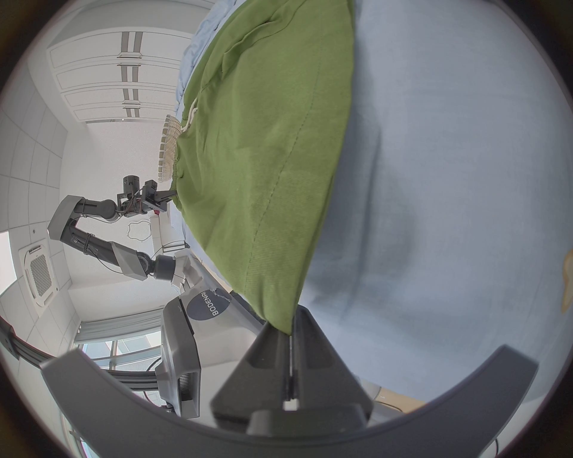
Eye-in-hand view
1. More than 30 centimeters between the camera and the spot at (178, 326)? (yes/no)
No.
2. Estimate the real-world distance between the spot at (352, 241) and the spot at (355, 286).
It's about 2.5 centimeters.
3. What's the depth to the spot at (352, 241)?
The depth is 7.6 centimeters.
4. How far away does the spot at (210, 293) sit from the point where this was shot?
About 24.8 centimeters from the camera.
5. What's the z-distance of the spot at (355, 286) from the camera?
Around 7.7 centimeters.
